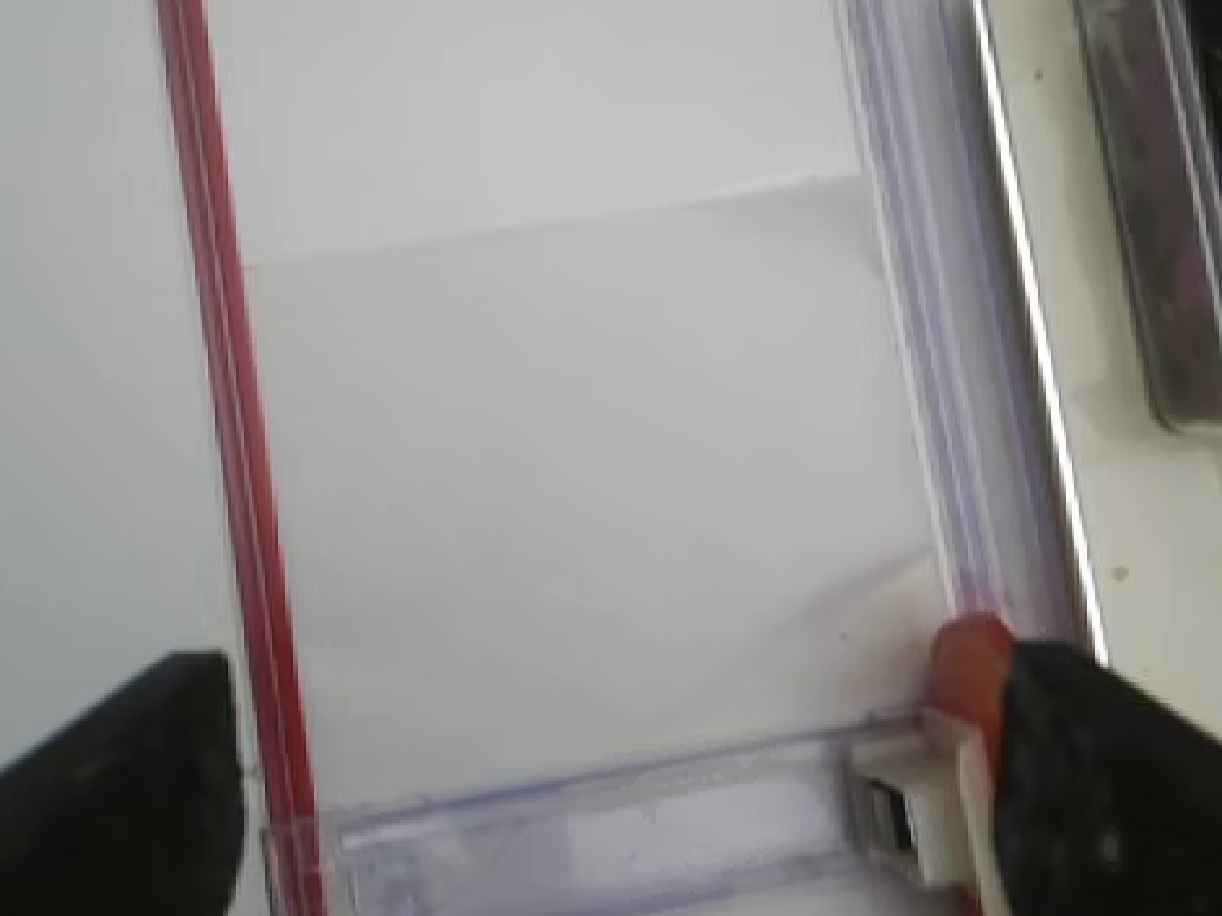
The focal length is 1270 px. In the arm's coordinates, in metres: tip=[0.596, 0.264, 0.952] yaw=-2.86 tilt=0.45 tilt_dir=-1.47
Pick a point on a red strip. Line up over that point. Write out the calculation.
Red strip: pixel (260, 579)
Spot straight below the gripper: (543, 616)
Error right in the image ~ -0.065 m
Error up in the image ~ 0.009 m
Image right, in the arm's axes = (cos(yaw), sin(yaw)) = (cos(-2.86), sin(-2.86)) = (-0.961, -0.278)
Image up, in the arm's axes = (-sin(yaw), cos(yaw)) = (0.278, -0.961)
Move = error right * image right + error up * image up = -0.065 * (-0.961, -0.278) + 0.009 * (0.278, -0.961) = (0.065, 0.009) m
Target = tip + move = (0.596, 0.264) + (0.065, 0.009) = (0.661, 0.273) m
Distance to move = sqrt(0.065**2 + 0.009**2) = 0.066 m
Lined up to begin with (within 0.02 m)? 0.066 >= 0.02, so no
